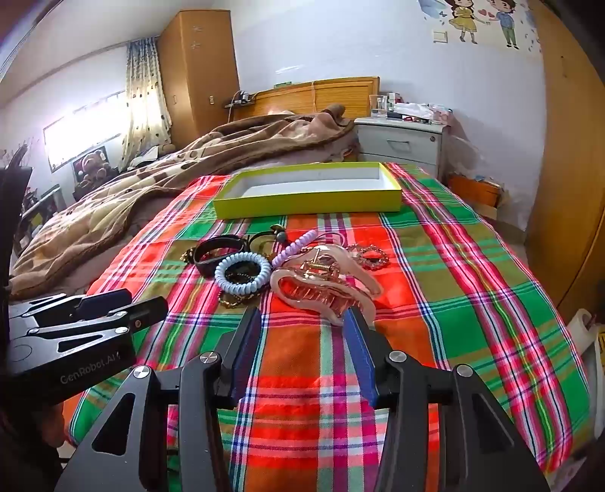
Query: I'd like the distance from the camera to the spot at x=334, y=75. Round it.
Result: About 128 centimetres from the camera.
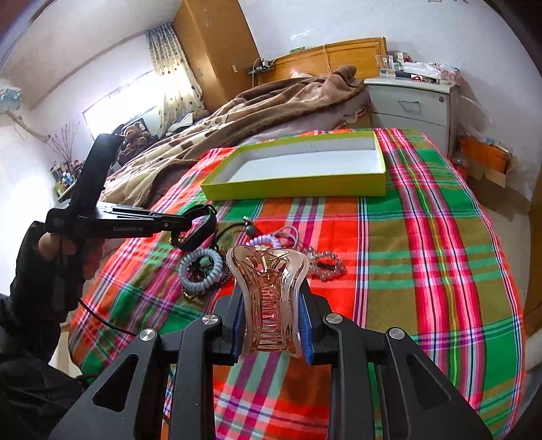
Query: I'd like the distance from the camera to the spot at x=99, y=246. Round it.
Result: About 17 centimetres from the camera.
